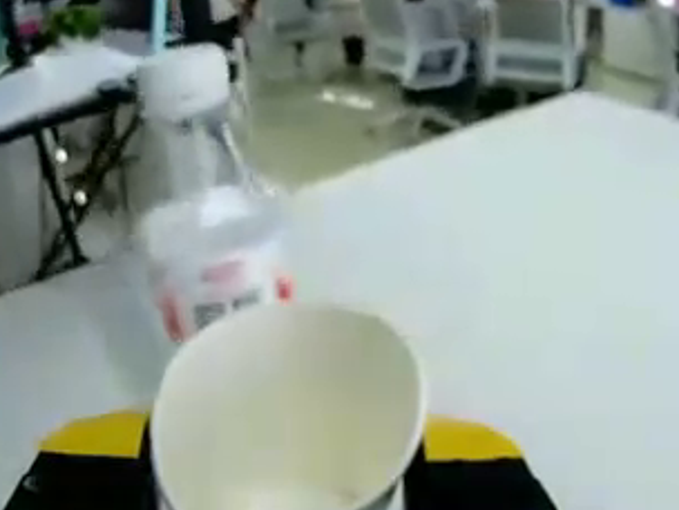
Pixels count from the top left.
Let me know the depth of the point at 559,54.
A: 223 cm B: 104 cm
A
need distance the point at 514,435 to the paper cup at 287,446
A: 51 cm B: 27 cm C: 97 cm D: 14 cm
D
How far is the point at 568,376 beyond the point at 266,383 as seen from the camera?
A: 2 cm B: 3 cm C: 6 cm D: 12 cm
D
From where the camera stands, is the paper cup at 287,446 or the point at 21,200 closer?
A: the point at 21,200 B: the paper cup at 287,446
B
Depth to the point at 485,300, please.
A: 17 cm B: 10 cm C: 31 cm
C
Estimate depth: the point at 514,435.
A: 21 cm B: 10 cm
A
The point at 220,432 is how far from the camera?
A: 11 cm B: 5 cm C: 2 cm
A
